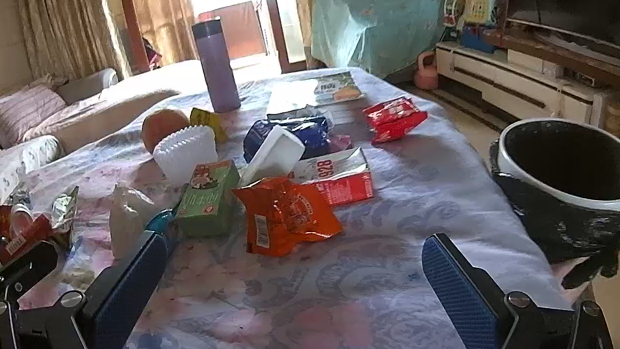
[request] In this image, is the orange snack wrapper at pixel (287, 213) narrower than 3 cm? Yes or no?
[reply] No
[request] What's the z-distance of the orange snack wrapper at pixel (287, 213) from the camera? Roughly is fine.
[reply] Approximately 25 cm
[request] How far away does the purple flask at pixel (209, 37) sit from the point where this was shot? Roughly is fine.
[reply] Approximately 55 cm
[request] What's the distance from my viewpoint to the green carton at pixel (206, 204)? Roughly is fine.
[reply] Approximately 28 cm
